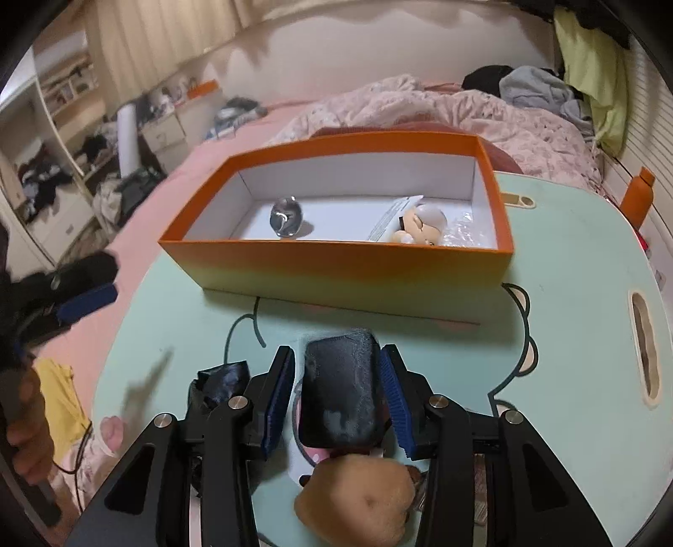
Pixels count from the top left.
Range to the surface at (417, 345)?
Along the camera's viewing axis, the surface at (417, 345) is 0.149m out.
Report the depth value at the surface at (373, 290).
The surface at (373, 290) appears at a camera distance of 0.146m.
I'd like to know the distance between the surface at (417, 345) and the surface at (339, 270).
Straight-line distance, the surface at (417, 345) to the surface at (339, 270): 0.066m.
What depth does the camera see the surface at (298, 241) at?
Seen from the camera, the surface at (298, 241) lies at a depth of 0.126m.
